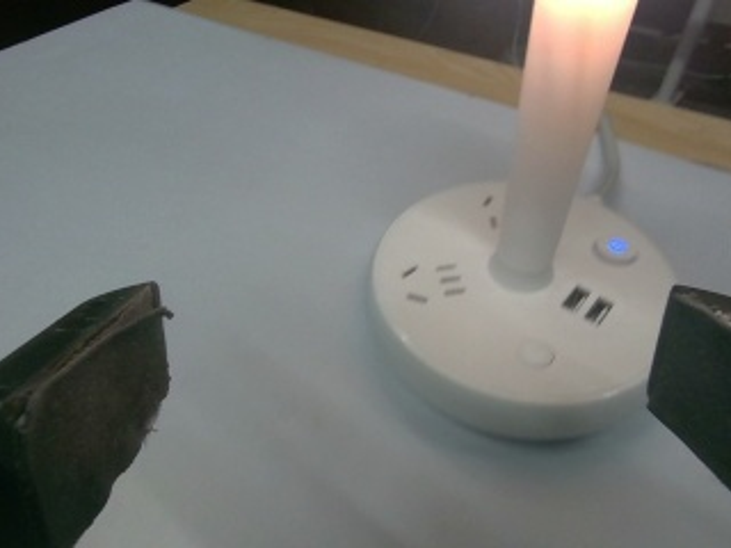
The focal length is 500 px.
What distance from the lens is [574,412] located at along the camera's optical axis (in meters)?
0.16

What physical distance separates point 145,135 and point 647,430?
32.8cm

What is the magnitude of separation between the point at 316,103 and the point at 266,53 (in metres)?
0.10

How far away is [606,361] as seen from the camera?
16.4cm

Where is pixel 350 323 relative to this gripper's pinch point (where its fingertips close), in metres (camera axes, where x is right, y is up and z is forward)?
(-0.013, -0.015, 0.104)

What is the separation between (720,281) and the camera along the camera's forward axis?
0.23 metres

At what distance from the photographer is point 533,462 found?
0.565ft

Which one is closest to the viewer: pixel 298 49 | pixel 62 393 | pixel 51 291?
pixel 62 393

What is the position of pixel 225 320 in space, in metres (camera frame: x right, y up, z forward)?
(-0.063, -0.021, 0.220)

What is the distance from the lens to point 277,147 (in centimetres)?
31.4

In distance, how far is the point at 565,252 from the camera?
0.655ft

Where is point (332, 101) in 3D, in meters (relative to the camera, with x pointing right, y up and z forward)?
(-0.024, 0.123, 0.352)

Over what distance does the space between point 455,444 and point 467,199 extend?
0.347 feet

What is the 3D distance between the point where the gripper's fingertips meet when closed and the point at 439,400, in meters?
0.07

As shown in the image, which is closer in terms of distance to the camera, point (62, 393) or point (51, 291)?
point (62, 393)

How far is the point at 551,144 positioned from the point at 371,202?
0.14 meters

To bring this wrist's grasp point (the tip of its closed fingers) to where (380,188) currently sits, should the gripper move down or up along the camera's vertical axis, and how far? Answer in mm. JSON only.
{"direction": "up", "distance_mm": 55}

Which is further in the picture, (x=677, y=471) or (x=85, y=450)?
(x=677, y=471)

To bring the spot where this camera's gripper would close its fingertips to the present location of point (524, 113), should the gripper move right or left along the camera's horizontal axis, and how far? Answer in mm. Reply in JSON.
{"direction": "right", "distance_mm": 39}

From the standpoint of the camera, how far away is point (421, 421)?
18.4cm

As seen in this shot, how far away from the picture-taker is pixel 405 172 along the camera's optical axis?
0.29m

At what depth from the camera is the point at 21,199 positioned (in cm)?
28.7

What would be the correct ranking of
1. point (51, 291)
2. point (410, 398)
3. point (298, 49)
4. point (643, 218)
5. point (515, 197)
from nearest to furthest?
point (515, 197), point (410, 398), point (51, 291), point (643, 218), point (298, 49)

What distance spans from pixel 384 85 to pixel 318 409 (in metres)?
0.26

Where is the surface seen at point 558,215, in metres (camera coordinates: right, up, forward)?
(0.063, 0.019, 0.163)

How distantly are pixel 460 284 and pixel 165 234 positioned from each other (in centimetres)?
16.1

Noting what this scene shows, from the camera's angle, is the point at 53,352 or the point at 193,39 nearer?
the point at 53,352
